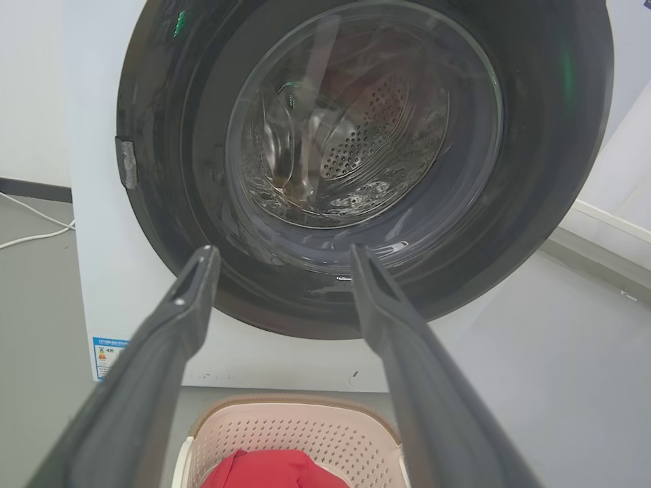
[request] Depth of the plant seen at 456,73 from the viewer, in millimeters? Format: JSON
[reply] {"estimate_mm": null}
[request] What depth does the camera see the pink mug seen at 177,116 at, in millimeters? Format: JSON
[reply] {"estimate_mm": null}
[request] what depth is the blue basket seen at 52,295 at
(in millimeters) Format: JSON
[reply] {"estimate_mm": null}
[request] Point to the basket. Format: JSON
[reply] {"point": [293, 428]}
